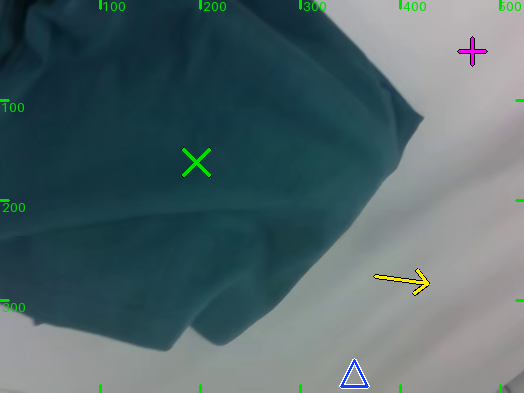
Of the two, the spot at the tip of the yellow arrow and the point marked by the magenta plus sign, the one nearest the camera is the point marked by the magenta plus sign.
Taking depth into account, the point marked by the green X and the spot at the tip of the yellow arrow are 311 millimetres apart.
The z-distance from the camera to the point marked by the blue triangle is 572 millimetres.
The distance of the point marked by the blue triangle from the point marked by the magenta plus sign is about 381 millimetres.
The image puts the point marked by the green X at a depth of 311 millimetres.
